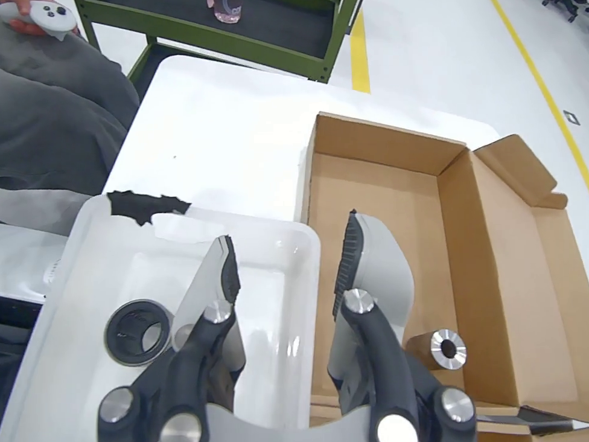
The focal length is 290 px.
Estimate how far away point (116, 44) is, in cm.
121.0
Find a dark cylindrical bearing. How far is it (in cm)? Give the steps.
Location: (139, 328)
Endpoints: (134, 365), (141, 300)
Size in pixels = sqrt((141 - 134)^2 + (365 - 300)^2) = 65 px
Physical size: about 5.0 cm
Depth = focal length * physical size / size in pixels = 290 * 5.0 / 65 = 22.3 cm
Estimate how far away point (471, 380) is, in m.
0.310
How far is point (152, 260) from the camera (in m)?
0.316
